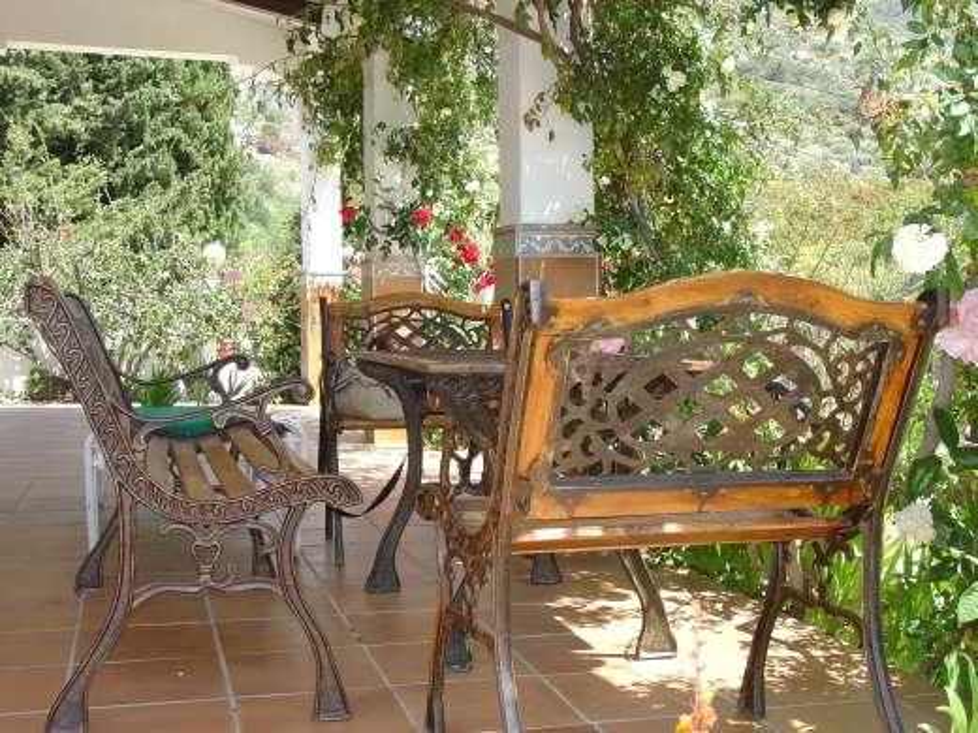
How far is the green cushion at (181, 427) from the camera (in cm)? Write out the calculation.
Opposite edges: (136, 413), (209, 413)
True size ≈ 20.2 cm
Size in pixels = 209 - 136 = 73 px
Focal length ≈ 1240 px
Depth = focal length * true size / size in pixels = 1240 * 20.2 / 73 = 343.1 cm
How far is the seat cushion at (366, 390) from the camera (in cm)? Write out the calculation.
Opposite edges: (334, 399), (399, 399)
True size ≈ 20.9 cm
Size in pixels = 399 - 334 = 65 px
Depth = focal length * true size / size in pixels = 1240 * 20.9 / 65 = 398.7 cm
